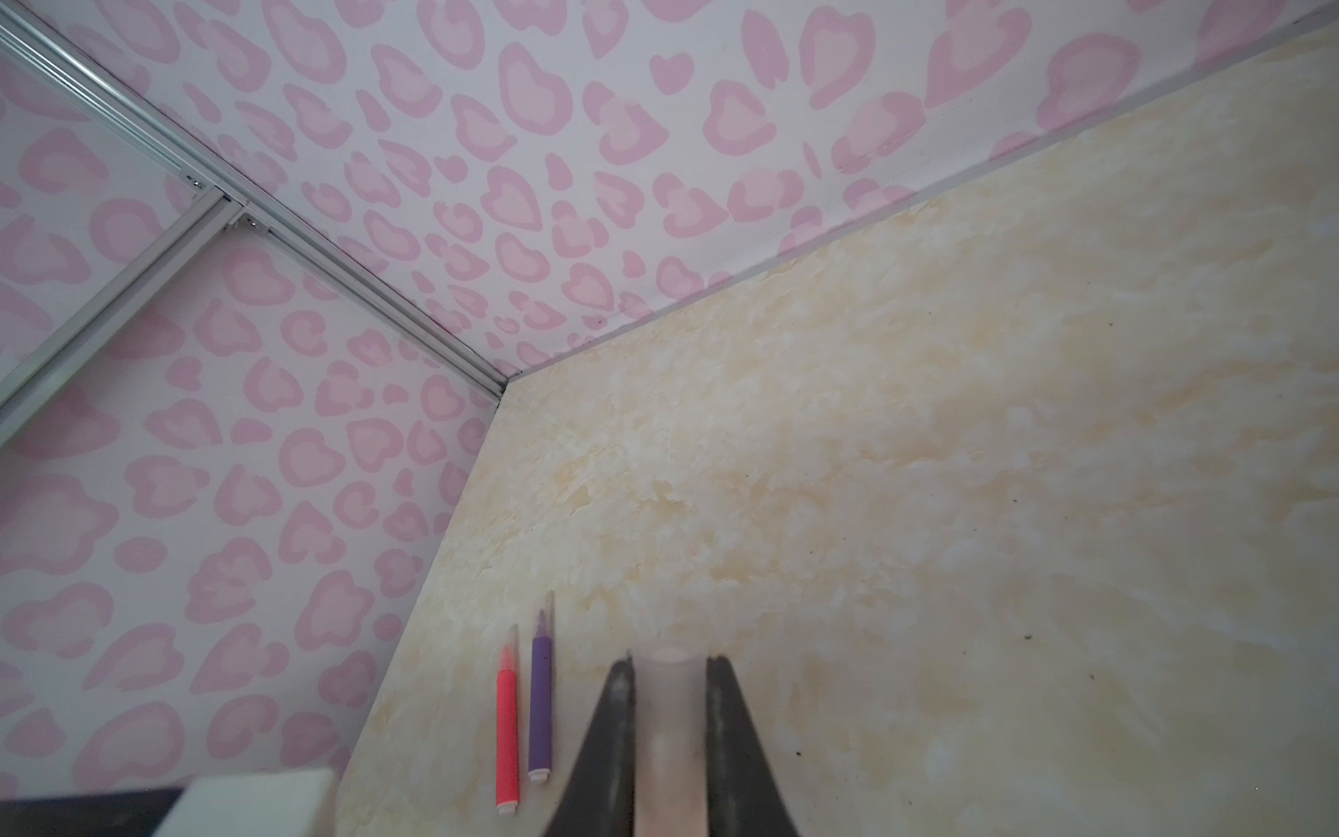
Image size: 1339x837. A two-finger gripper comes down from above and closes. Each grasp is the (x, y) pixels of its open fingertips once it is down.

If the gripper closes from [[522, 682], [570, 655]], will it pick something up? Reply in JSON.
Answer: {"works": true}

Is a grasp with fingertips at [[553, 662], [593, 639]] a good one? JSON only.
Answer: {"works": false, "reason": "misses"}

